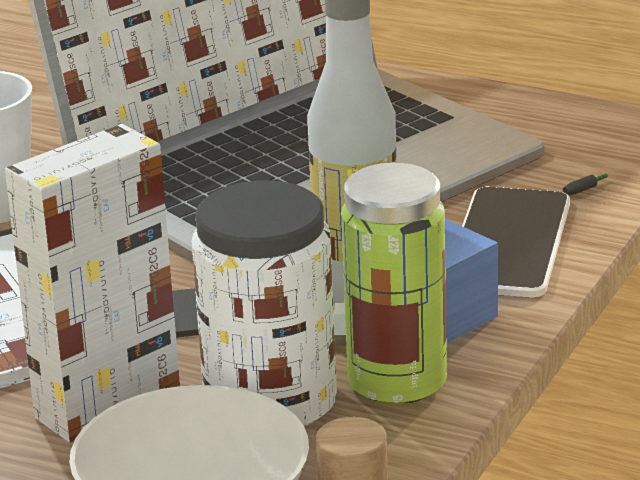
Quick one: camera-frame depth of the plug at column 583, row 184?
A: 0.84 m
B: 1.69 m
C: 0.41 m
B: 1.69 m
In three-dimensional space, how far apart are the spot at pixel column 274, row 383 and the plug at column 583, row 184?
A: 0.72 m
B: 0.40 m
B: 0.40 m
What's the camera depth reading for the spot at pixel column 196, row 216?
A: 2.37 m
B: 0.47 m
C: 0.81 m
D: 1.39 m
D: 1.39 m
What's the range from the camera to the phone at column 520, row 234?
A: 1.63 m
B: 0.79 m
A: 1.63 m
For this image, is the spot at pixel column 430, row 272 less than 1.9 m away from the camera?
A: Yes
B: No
A: Yes
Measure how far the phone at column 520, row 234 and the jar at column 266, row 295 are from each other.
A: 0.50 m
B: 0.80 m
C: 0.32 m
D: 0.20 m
C: 0.32 m
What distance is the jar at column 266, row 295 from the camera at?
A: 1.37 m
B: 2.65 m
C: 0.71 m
A: 1.37 m
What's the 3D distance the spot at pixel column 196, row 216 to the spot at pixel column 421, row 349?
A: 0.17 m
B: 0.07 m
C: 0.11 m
A: 0.17 m
